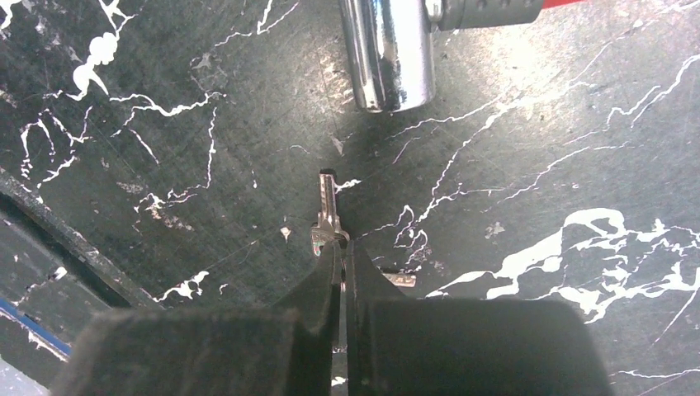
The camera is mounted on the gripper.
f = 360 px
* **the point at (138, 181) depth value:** 16 centimeters
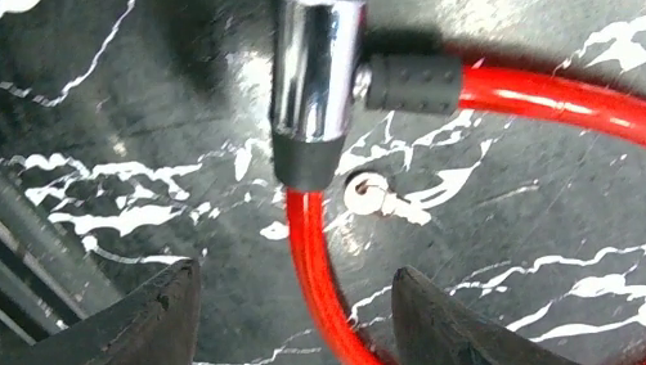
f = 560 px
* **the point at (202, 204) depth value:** 20 centimeters
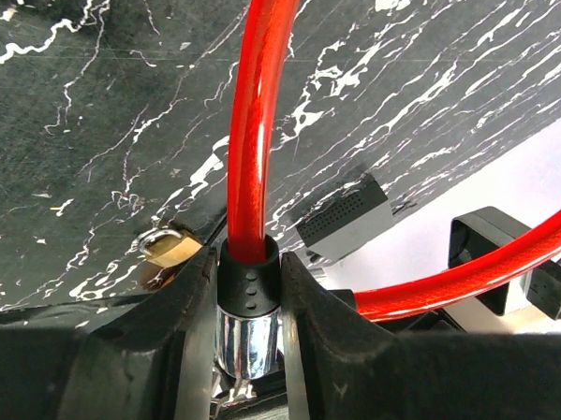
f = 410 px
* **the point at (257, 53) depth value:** 10 centimeters
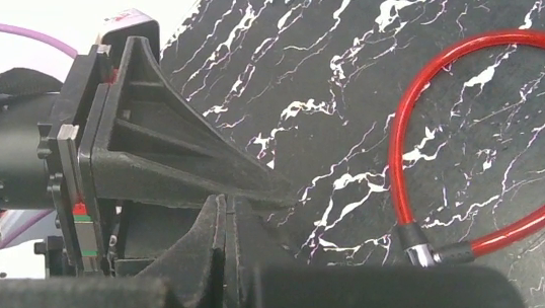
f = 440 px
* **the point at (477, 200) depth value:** 40 centimeters
